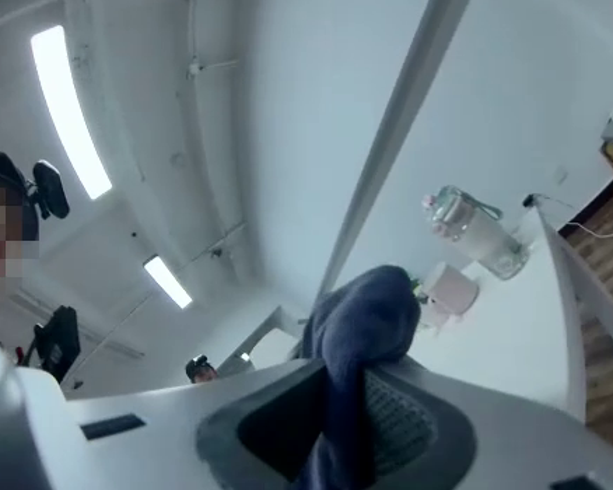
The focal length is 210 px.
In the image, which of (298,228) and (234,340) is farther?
(234,340)

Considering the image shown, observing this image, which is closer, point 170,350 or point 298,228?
point 298,228

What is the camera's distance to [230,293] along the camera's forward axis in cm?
456.5

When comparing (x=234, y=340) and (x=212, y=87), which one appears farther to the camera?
(x=234, y=340)

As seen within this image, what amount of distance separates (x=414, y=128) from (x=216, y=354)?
4.75 meters

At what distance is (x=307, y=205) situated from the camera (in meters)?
2.32

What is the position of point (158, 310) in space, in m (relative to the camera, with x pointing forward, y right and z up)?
(3.444, -2.730, -1.143)

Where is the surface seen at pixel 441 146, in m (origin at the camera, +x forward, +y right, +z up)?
(1.207, 0.909, 0.700)

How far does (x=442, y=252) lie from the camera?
5.381ft

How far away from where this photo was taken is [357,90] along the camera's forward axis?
1.26 meters

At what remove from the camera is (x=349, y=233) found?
2311 mm

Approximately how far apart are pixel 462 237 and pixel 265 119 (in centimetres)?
220.7

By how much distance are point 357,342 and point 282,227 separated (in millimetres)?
2868

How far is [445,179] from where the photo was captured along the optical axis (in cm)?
131.3

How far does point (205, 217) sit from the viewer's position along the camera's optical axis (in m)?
3.12

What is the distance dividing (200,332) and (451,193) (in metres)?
4.84

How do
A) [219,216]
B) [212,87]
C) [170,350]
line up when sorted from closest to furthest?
[212,87]
[219,216]
[170,350]

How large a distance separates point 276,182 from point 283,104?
901 mm

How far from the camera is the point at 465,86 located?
0.89m

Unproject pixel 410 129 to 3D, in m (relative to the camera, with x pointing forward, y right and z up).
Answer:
(1.287, 0.716, 0.837)

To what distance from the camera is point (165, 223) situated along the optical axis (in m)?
2.65

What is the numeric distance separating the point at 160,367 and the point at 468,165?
5.55 m

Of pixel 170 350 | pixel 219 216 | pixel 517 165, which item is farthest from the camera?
pixel 170 350
